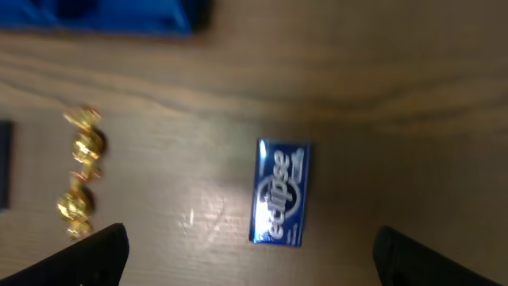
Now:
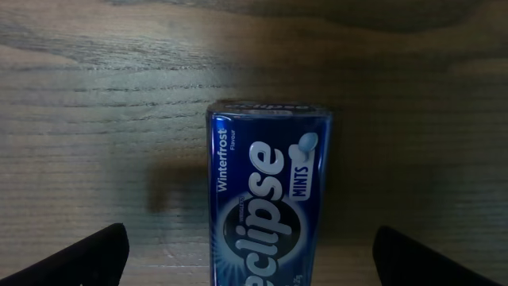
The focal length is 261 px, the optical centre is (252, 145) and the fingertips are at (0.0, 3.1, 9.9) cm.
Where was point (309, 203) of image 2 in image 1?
[300, 184]
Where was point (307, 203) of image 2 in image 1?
[300, 184]
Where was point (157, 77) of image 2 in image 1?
[233, 125]
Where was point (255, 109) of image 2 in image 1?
[278, 139]
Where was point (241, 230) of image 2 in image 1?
[268, 195]
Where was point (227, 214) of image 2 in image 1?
[262, 185]
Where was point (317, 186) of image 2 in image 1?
[304, 176]
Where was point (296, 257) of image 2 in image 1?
[294, 213]
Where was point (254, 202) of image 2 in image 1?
[275, 181]
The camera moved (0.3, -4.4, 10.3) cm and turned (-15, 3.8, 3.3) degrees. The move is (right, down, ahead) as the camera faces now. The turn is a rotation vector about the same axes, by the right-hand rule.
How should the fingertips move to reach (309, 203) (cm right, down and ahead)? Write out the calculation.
In image 1: (300, 184)
Lens distortion: small
Without the rotation = (300, 184) rotated by (15, -3.8, -3.3) degrees = (282, 113)
Parallax in y = 113 − 203 = -90 px
Pixels from centre = 113 − 145 = -32 px
Depth = (focal length × move down − pixels from centre × move ahead) ÷ parallax = (261 × (-4.4) − (-32) × 10.3) ÷ (-90) = (-1148.4 − (-329.6)) ÷ (-90) = -818.8 ÷ (-90) = 9.1 cm
Right of the camera = (x − centre x) × depth ÷ focal length = (309 − 252) × 9.1 ÷ 261 = 2.0 cm
Down from the camera = (y − centre y) × depth ÷ focal length = (203 − 145) × 9.1 ÷ 261 = 2.0 cm
Offset = (right, down, depth) − fingertips = (2.0, 2.0, 9.1) − (0.0, 3.1, 9.9) = (2.0, -1.1, -0.8) cm
Would closing now pinch that exact spot? maybe
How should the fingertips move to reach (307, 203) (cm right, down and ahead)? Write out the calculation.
In image 1: (300, 184)
Lens distortion: small
Without the rotation = (300, 184) rotated by (15, -3.8, -3.3) degrees = (282, 113)
Parallax in y = 113 − 203 = -90 px
Pixels from centre = 113 − 145 = -32 px
Depth = (focal length × move down − pixels from centre × move ahead) ÷ parallax = (261 × (-4.4) − (-32) × 10.3) ÷ (-90) = (-1148.4 − (-329.6)) ÷ (-90) = -818.8 ÷ (-90) = 9.1 cm
Right of the camera = (x − centre x) × depth ÷ focal length = (307 − 252) × 9.1 ÷ 261 = 1.9 cm
Down from the camera = (y − centre y) × depth ÷ focal length = (203 − 145) × 9.1 ÷ 261 = 2.0 cm
Offset = (right, down, depth) − fingertips = (1.9, 2.0, 9.1) − (0.0, 3.1, 9.9) = (1.9, -1.1, -0.8) cm
Would closing now pinch that exact spot? maybe
